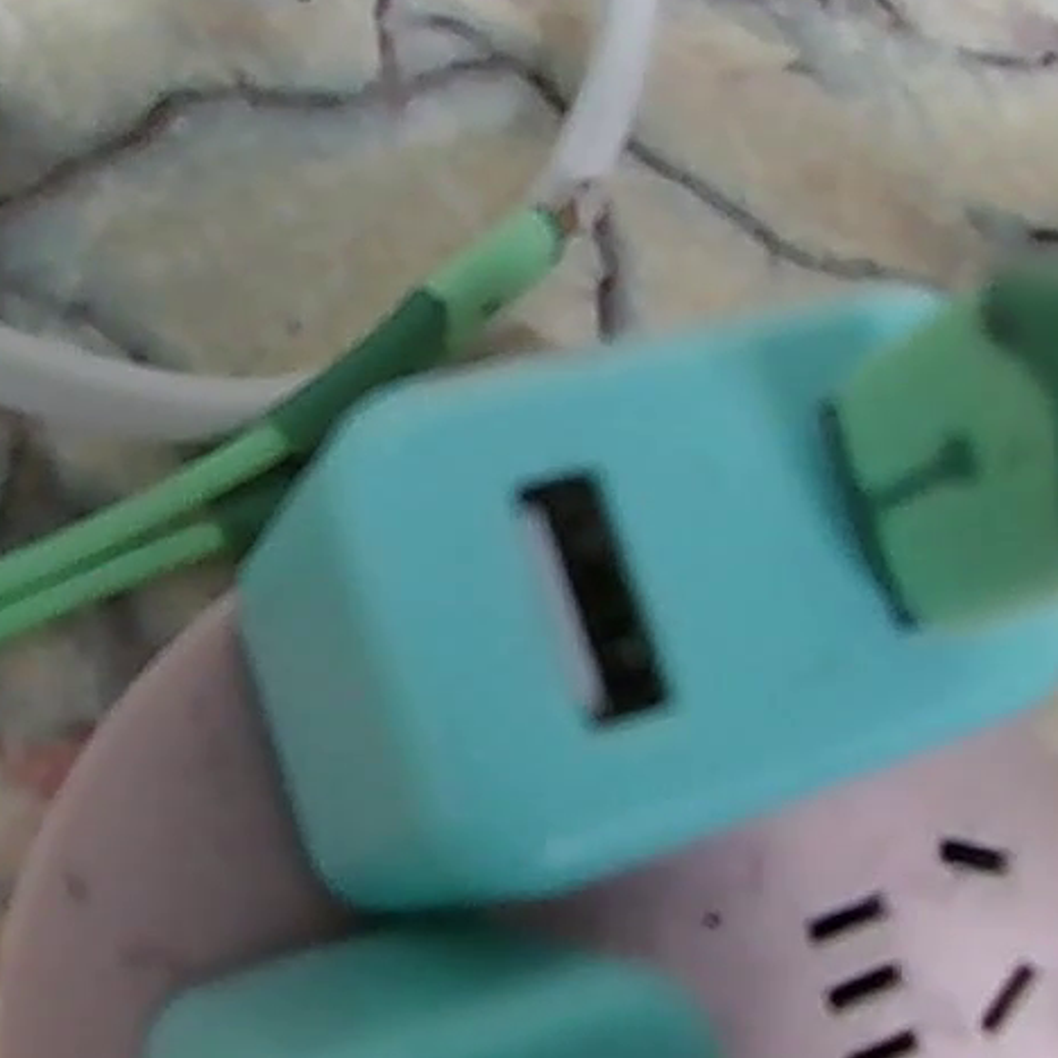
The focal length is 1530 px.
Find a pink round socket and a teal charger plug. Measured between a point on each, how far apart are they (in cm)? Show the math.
Pink round socket: at (893, 954), depth: about 11.1 cm
Teal charger plug: at (572, 617), depth: about 7.6 cm
Difference across the image: about 4.0 cm
Depth difference = 11.1 - 7.6 = 3.5 cm
Total distance = sqrt(difference across the image^2 + depth difference^2) = sqrt(4.0^2 + 3.5^2) = 5.3 cm
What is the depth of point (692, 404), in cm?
7.7
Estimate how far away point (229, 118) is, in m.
0.15
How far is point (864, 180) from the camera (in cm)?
16.9
